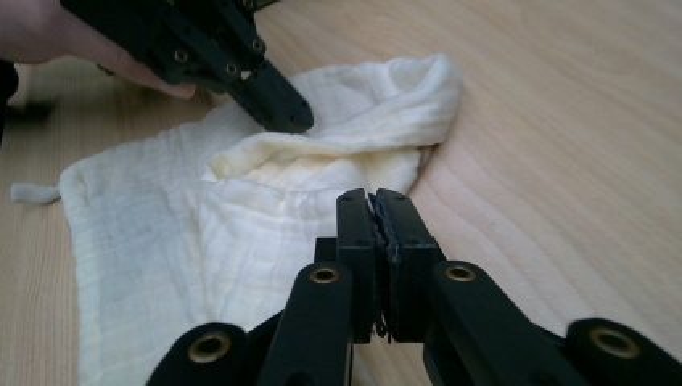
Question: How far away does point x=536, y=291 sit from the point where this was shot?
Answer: roughly 0.136 m

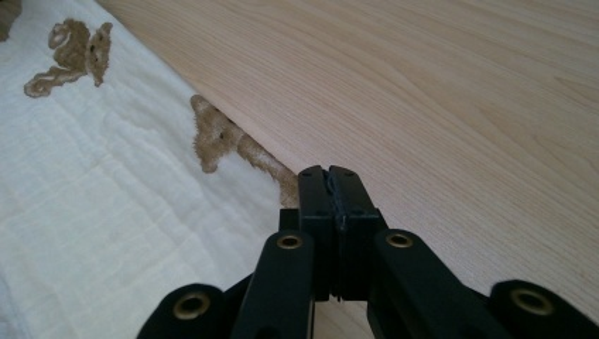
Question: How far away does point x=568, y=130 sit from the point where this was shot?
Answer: roughly 0.173 m

